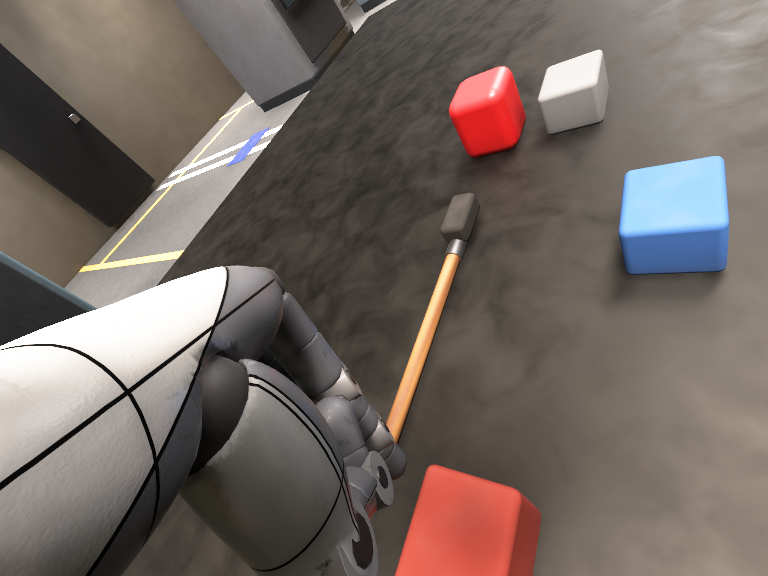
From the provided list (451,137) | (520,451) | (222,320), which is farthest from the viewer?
(451,137)

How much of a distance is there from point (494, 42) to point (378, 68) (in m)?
0.39

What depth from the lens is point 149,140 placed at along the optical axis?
246.41 inches

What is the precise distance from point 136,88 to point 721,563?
25.725ft

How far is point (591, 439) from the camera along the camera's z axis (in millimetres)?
276

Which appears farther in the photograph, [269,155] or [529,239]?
[269,155]

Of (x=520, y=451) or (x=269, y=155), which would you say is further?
(x=269, y=155)

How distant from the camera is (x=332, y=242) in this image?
0.63 m

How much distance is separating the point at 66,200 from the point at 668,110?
6.89 meters

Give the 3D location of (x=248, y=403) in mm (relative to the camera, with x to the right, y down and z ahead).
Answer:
(-27, 23, 80)

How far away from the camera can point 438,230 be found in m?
0.51

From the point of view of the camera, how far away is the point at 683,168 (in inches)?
12.03

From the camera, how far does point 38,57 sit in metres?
5.21

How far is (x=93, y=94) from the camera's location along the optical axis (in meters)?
5.68

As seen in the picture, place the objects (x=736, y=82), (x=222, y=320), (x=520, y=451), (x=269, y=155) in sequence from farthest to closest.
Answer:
1. (x=269, y=155)
2. (x=736, y=82)
3. (x=520, y=451)
4. (x=222, y=320)

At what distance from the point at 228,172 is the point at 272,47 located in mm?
1557

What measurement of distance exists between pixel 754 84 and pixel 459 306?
1.181 ft

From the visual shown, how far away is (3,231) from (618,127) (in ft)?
22.05

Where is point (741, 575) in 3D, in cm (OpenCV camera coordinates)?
(18.4, 14.8, 20.4)

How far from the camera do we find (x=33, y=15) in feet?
17.00

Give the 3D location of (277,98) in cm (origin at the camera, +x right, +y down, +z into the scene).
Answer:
(-141.5, -251.8, 526.5)

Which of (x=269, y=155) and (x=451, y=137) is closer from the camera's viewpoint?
(x=451, y=137)

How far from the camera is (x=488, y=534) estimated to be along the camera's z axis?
0.736 ft
